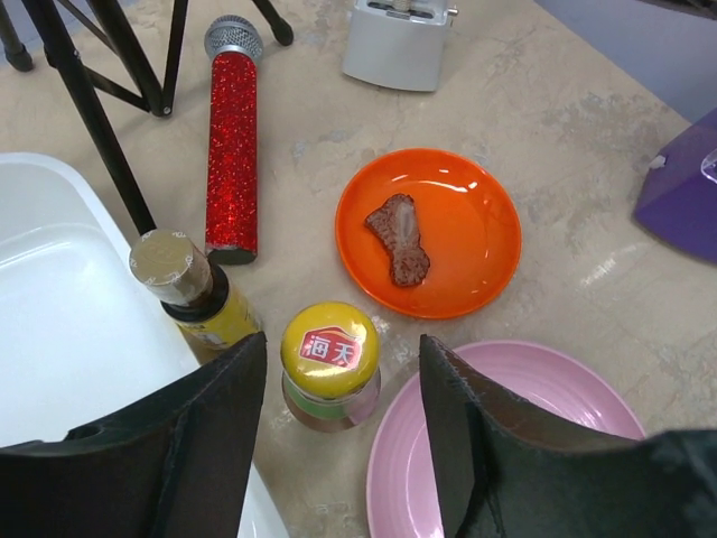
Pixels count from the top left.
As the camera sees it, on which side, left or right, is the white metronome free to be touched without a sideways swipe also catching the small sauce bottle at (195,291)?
right
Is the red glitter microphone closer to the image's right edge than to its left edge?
no
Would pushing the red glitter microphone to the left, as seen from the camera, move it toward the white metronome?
no
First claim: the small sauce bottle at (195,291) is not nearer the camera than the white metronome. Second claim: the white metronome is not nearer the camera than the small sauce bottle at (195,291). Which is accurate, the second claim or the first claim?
the second claim
